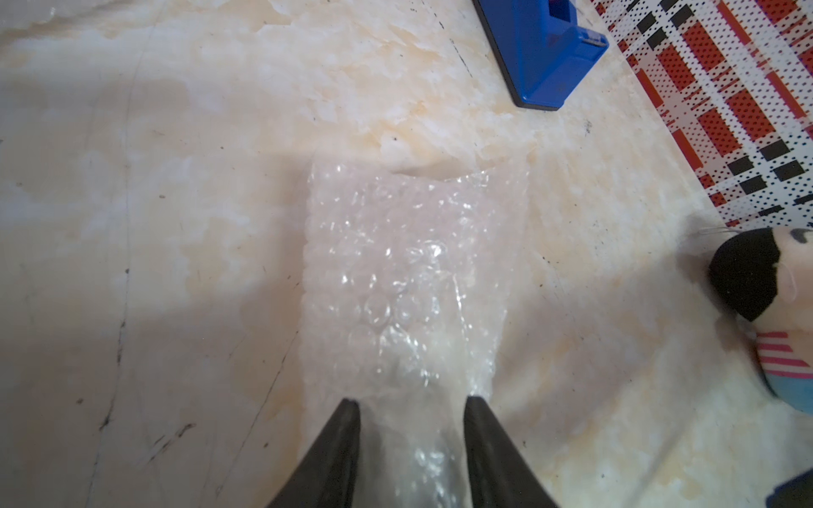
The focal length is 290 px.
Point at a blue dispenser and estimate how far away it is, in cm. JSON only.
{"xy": [546, 51], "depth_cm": 24.4}
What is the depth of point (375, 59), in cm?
21.7
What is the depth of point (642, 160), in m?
0.35
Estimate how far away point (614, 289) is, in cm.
24.6
